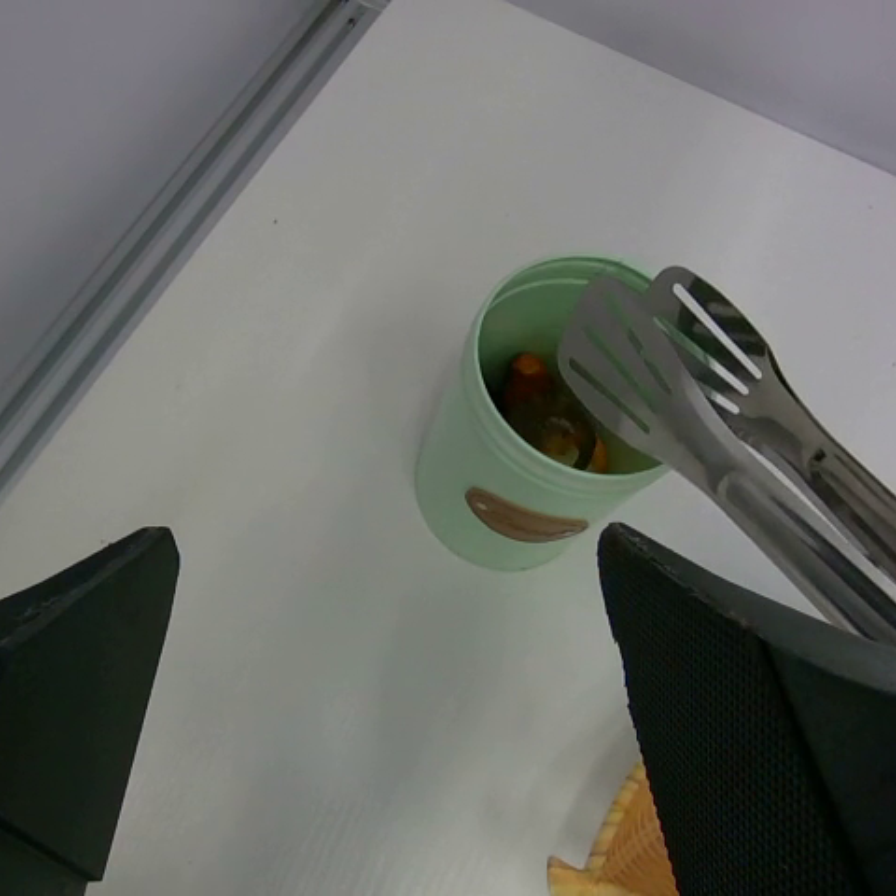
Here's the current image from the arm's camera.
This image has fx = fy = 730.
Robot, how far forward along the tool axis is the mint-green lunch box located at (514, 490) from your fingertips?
0.108m.
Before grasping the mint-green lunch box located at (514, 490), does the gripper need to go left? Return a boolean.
False
